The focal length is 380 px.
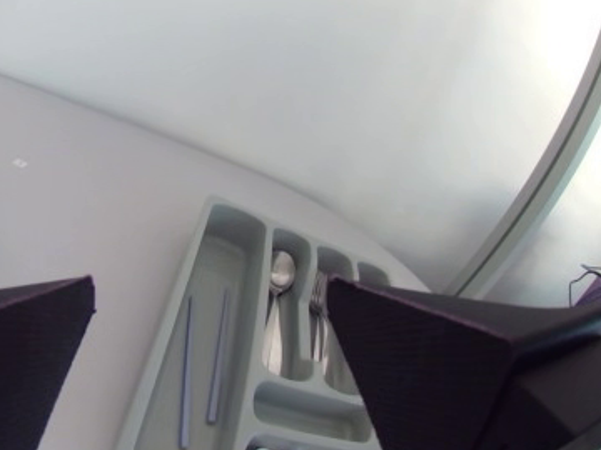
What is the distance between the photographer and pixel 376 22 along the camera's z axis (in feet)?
2.053

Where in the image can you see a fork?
(318, 305)

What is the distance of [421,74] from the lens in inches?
27.06

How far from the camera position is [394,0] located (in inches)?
23.81

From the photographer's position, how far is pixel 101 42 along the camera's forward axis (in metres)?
0.578

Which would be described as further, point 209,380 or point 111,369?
point 209,380

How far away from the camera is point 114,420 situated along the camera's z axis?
247mm

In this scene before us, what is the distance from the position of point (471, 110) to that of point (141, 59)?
684 millimetres

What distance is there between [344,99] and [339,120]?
45mm

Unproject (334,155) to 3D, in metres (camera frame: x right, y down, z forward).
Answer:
(0.072, -0.138, 0.763)

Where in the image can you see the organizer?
[196,249]

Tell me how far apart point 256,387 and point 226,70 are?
1.816ft

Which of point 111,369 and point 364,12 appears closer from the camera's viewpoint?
point 111,369

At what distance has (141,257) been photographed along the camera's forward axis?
407 mm

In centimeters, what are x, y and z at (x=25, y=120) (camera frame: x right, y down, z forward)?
(-44.4, -16.8, 48.6)

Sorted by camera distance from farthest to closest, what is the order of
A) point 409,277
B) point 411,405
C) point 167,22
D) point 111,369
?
point 409,277, point 167,22, point 111,369, point 411,405

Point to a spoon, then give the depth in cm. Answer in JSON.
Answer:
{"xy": [282, 265], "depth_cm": 48.5}

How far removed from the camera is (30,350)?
0.213 feet

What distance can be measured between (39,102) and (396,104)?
693mm

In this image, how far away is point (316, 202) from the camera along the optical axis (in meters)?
0.767
